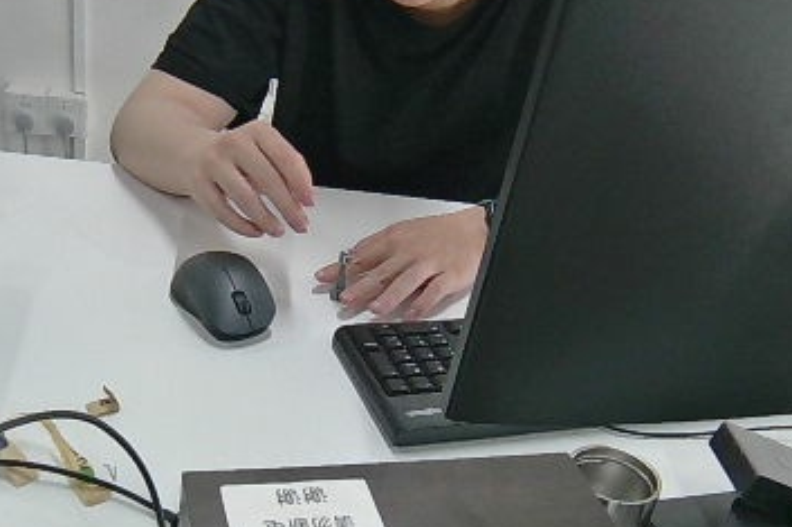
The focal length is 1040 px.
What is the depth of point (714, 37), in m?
0.395
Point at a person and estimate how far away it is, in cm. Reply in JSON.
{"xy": [364, 39], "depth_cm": 104.4}
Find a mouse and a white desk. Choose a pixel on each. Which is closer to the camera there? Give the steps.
Mouse: at (223, 292), depth ~ 79.7 cm
White desk: at (68, 389), depth ~ 71.2 cm
Depths: 71.2 < 79.7
Closer to the camera: white desk
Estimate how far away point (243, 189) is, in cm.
79.5
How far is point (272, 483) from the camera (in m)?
0.553
